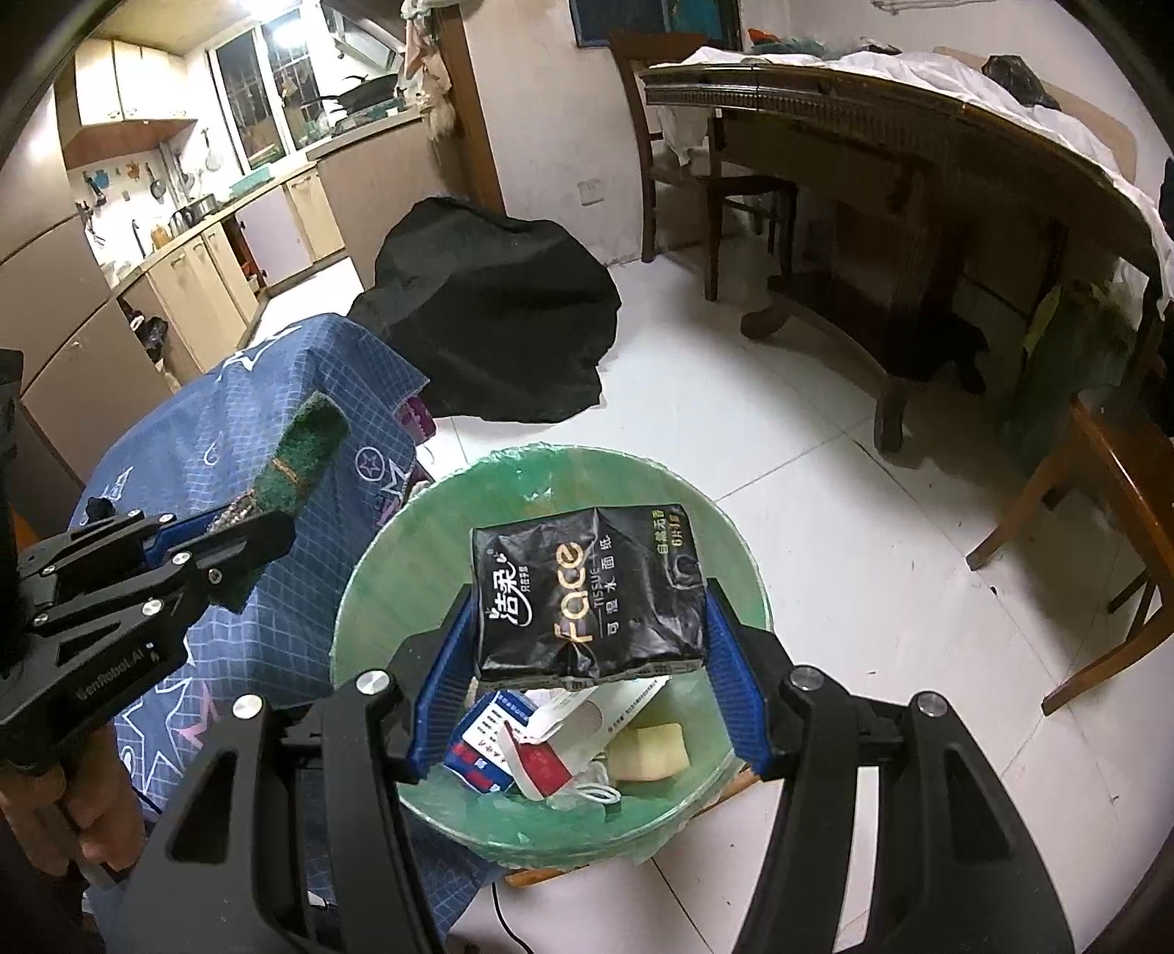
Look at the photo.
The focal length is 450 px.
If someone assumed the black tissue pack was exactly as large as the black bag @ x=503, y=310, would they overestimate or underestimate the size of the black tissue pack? overestimate
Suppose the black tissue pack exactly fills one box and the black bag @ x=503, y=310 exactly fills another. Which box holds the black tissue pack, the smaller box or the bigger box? the smaller box
